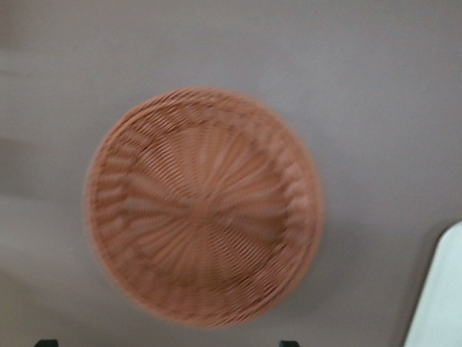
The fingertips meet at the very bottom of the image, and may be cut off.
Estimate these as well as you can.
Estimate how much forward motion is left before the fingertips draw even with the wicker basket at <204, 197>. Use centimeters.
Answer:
Around 33.6 cm
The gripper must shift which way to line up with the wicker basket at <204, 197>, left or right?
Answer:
Right
